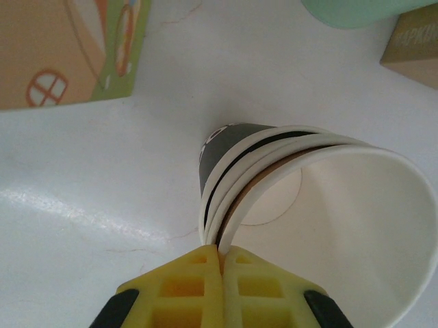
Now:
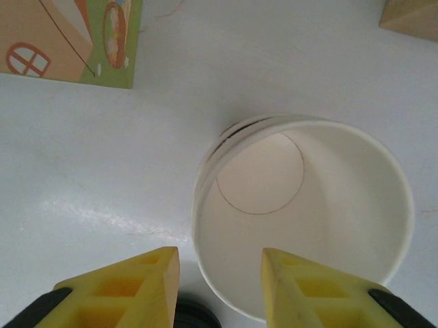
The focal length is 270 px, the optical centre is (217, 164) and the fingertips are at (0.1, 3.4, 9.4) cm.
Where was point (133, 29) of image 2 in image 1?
[139, 32]
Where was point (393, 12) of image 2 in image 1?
[395, 55]
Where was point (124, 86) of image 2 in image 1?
[125, 94]
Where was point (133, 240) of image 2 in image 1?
[112, 257]
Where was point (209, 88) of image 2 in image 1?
[209, 103]
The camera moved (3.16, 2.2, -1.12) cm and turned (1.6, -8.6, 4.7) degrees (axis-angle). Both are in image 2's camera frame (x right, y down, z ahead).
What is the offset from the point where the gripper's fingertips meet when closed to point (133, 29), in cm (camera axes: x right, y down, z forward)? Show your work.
Same point in image 1: (139, 32)
Lens distortion: small
Corrected for the turn = (139, 32) rotated by (-1.6, 8.6, -4.7) degrees = (172, 50)
Parallax in x = 172 − 133 = 39 px
Pixels from centre = 172 − 217 = -45 px
Depth = (focal length × move right − pixels from centre × move ahead) ÷ parallax = (270 × 3.16 − (-45) × (-1.12)) ÷ 39 = (853.2 − 50.4) ÷ 39 = 802.8 ÷ 39 = 20.6 cm
Right of the camera = (x − centre x) × depth ÷ focal length = (133 − 217) × 20.6 ÷ 270 = -6.4 cm
Down from the camera = (y − centre y) × depth ÷ focal length = (29 − 164) × 20.6 ÷ 270 = -10.3 cm
Offset = (right, down, depth) − fingertips = (-6.4, -10.3, 20.6) − (0.1, 3.4, 9.4) = (-6.5, -13.7, 11.2) cm
Between the fingers? no
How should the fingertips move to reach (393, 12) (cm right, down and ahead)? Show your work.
Same point in image 1: (395, 55)
Lens distortion: small
Corrected for the turn = (395, 55) rotated by (-1.6, 8.6, -4.7) degrees = (446, 34)
Parallax in x = 446 − 393 = 53 px
Pixels from centre = 446 − 217 = 229 px
Depth = (focal length × move right − pixels from centre × move ahead) ÷ parallax = (270 × 3.16 − 229 × (-1.12)) ÷ 53 = (853.2 − (-256.48)) ÷ 53 = 1109.68 ÷ 53 = 20.9 cm
Right of the camera ≈ 13.8 cm
Down from the camera ≈ -11.9 cm
Offset = (right, down, depth) − fingertips = (13.8, -11.9, 20.9) − (0.1, 3.4, 9.4) = (13.7, -15.3, 11.5) cm
Between the fingers? no
